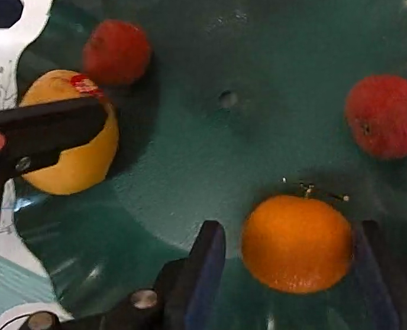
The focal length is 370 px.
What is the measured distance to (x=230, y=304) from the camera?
146 millimetres

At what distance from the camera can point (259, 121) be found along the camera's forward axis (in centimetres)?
15.6

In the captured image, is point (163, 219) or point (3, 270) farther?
point (3, 270)

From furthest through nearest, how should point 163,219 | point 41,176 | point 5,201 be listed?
point 5,201 > point 163,219 > point 41,176

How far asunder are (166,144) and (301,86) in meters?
0.067

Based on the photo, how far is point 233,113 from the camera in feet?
0.527

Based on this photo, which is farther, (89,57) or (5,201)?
(5,201)

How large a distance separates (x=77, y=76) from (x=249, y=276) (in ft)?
0.372

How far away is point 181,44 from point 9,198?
14.4 centimetres

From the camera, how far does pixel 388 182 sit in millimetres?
133

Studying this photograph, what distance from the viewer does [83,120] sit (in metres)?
0.116

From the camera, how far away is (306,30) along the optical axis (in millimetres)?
155

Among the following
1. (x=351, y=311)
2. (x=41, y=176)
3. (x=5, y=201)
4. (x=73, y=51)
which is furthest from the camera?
(x=5, y=201)

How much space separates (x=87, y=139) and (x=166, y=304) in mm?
65

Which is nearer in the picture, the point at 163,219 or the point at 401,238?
the point at 401,238

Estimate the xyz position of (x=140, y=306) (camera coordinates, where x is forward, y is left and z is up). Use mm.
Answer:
(82, 17, -34)

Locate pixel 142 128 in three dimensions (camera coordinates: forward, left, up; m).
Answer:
(0.175, 0.030, 0.017)

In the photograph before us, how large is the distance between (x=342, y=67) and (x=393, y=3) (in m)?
0.041

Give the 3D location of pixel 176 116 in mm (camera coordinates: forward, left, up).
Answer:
(170, 13, 23)

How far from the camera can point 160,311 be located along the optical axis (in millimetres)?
82

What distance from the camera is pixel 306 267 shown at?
11.1cm

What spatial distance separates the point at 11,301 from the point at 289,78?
21.2cm

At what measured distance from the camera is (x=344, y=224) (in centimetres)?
11.6
